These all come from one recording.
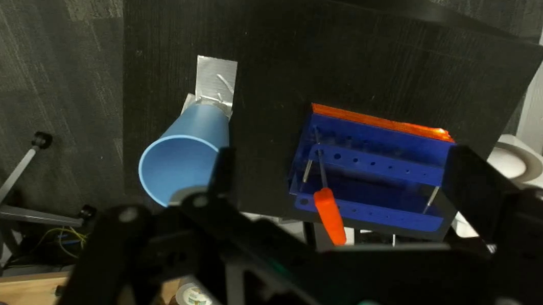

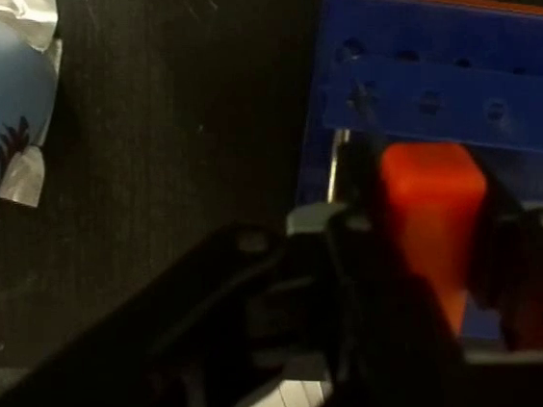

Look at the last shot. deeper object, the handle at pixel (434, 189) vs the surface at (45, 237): the surface at (45, 237)
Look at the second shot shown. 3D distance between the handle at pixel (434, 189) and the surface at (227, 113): 214 mm
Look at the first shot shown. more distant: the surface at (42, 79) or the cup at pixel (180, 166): the surface at (42, 79)
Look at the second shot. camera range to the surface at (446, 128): 161 mm
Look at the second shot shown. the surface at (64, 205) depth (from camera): 360 mm
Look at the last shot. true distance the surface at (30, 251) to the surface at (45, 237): 12 mm
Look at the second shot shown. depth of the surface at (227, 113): 341 mm
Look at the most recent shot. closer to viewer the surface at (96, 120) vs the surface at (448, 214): the surface at (448, 214)
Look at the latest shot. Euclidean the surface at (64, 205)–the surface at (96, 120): 48 mm
